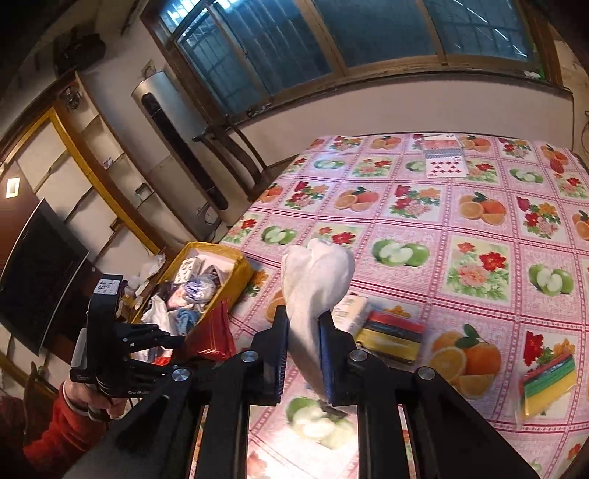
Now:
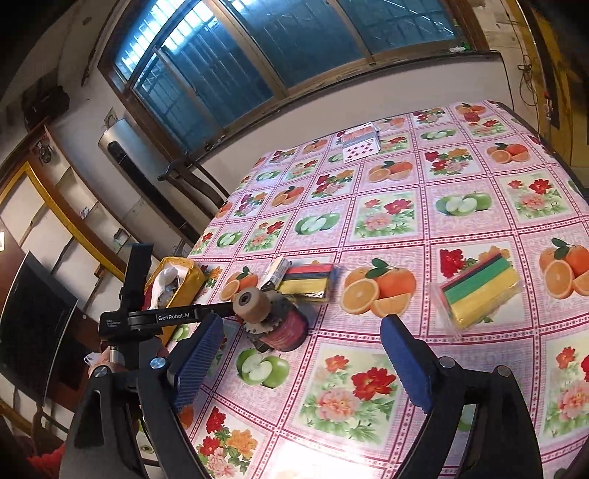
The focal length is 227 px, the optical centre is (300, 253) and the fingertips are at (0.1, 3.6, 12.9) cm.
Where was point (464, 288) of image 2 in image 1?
[540, 384]
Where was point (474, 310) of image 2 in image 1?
[539, 405]
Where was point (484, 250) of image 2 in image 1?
[559, 340]
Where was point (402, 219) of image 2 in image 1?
[497, 281]
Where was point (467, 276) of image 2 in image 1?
[545, 370]
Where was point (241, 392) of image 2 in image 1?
[290, 444]
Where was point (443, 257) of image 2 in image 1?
[528, 340]
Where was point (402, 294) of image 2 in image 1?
[487, 374]
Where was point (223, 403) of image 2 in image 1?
[266, 450]
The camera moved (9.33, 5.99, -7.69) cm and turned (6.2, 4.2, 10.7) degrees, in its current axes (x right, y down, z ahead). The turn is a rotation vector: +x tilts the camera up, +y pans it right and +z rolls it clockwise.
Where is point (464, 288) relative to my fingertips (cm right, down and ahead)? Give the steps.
In image 1: (540, 384)
Lens distortion: too large to triangulate
Depth ≈ 17.4 cm
Right of the camera ≈ 15.7 cm
Down from the camera ≈ 3.3 cm
From the fingertips = (right, down, depth) - fingertips = (15.7, 3.3, 17.4) - (0.1, 3.6, 12.9) = (15.6, -0.3, 4.5) cm
Between the fingers? no
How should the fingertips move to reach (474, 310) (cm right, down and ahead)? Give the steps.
In image 1: (539, 405)
Lens distortion: too large to triangulate
Depth ≈ 15.7 cm
Right of the camera ≈ 15.8 cm
Down from the camera ≈ 5.2 cm
From the fingertips = (right, down, depth) - fingertips = (15.8, 5.2, 15.7) - (0.1, 3.6, 12.9) = (15.7, 1.6, 2.8) cm
Between the fingers? no
